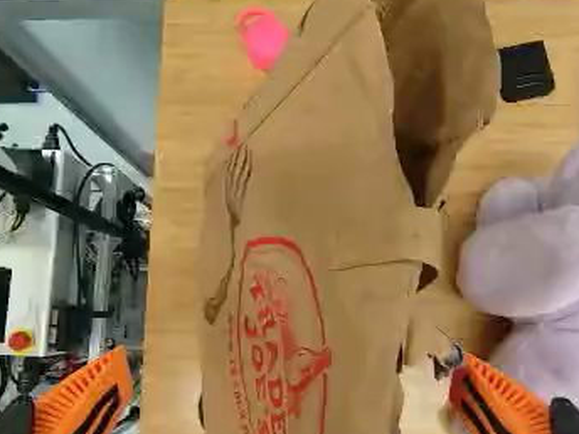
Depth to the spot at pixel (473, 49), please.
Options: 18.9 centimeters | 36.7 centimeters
18.9 centimeters
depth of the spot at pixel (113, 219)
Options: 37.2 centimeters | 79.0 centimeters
79.0 centimeters
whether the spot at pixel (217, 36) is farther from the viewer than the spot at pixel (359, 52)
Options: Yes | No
Yes
